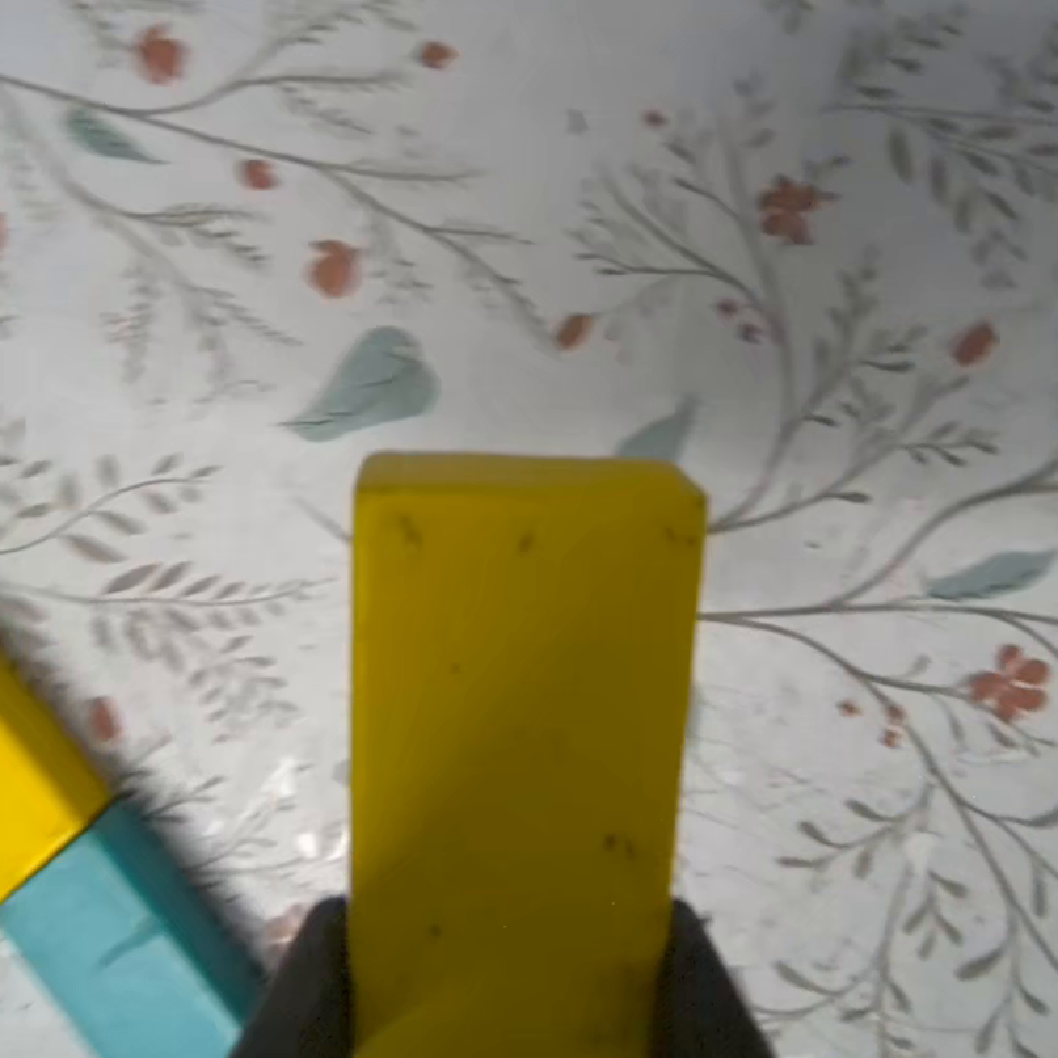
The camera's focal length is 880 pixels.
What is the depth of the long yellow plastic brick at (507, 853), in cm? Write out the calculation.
True span ≈ 2.7 cm
Endpoints: (352, 851), (671, 856)
Span in the image = √((671 - 352)² + (856 - 851)²) = 319 px
Depth = focal length × true span / span in the image = 880 × 2.7 / 319 = 7.4 cm
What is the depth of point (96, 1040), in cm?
18.1
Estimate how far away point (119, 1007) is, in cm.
18.0
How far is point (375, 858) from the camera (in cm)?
7.4
